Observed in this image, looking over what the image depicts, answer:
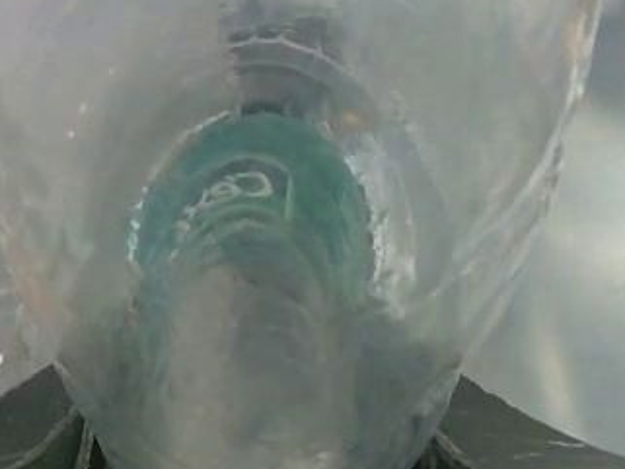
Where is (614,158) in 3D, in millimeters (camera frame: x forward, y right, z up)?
(662, 255, 65)

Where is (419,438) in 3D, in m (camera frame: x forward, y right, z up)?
(0.083, 0.011, -0.022)

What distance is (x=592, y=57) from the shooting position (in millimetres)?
732

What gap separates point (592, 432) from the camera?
518 mm

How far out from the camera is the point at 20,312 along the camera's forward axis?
0.511 metres

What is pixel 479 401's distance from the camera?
93mm

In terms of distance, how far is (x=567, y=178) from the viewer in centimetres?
64.2

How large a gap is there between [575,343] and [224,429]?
54.0 cm

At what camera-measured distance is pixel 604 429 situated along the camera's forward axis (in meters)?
0.522

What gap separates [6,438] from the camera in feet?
0.252

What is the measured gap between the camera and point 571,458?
0.238ft

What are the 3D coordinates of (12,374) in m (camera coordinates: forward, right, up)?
(0.486, -0.195, -0.091)

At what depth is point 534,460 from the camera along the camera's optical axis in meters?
0.071
